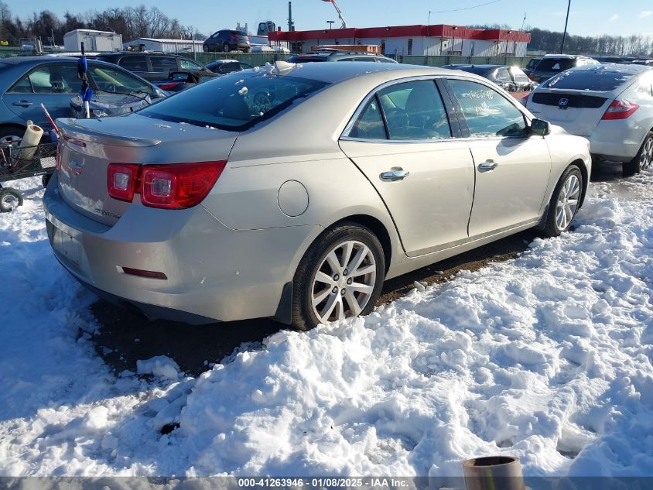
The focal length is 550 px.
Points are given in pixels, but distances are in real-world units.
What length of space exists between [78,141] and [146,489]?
1912 millimetres

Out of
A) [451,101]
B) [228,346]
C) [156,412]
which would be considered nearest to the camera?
[156,412]

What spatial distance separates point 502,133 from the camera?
175 inches

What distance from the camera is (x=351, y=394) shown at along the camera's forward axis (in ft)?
9.12

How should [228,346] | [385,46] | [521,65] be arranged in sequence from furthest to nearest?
1. [385,46]
2. [521,65]
3. [228,346]

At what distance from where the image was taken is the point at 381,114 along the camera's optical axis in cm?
360

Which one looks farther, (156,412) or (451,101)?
(451,101)

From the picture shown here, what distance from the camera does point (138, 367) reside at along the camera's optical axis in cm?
316

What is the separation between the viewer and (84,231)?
2921 millimetres

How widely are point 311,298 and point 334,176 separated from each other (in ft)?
2.36

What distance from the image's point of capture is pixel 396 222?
11.7ft

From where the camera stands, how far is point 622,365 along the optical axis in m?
3.00

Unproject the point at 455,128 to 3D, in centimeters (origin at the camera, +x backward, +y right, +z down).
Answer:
(-403, 94, -85)

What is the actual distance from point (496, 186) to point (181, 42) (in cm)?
5736

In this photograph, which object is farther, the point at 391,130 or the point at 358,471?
the point at 391,130

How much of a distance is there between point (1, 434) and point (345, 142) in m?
2.33

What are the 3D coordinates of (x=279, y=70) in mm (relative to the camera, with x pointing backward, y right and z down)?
(-3848, -325, -1215)

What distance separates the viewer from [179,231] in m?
2.70

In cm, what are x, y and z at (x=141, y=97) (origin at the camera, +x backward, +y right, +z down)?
(-803, -269, -213)

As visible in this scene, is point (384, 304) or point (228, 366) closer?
point (228, 366)

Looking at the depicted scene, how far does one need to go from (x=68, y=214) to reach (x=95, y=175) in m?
0.35

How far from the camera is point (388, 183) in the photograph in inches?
136

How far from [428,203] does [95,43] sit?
44372 mm
